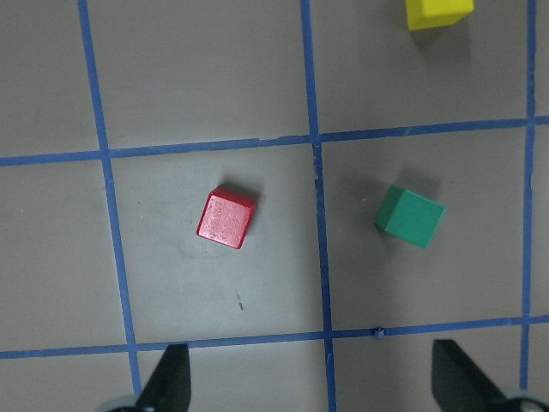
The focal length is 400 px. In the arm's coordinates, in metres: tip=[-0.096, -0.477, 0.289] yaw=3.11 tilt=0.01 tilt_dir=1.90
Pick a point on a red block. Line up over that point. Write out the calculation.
Red block: pixel (227, 214)
Spot straight below the gripper: (288, 224)
Gap right in the picture ≈ -0.063 m
Gap up in the picture ≈ 0.020 m
Picture right, in the arm's axes = (cos(yaw), sin(yaw)) = (cos(3.11), sin(3.11)) = (-1.000, 0.032)
Picture up, in the arm's axes = (-sin(yaw), cos(yaw)) = (-0.032, -1.000)
Move = gap right × picture right + gap up × picture up = -0.063 × (-1.000, 0.032) + 0.020 × (-0.032, -1.000) = (0.062, -0.022) m
New position = tip + move = (-0.096, -0.477) + (0.062, -0.022) = (-0.034, -0.499) m
Length of the move = √(0.062² + (-0.022)²) = 0.066 m
Lined up to begin with (within 0.02 m)? 0.066 ≥ 0.02, so no
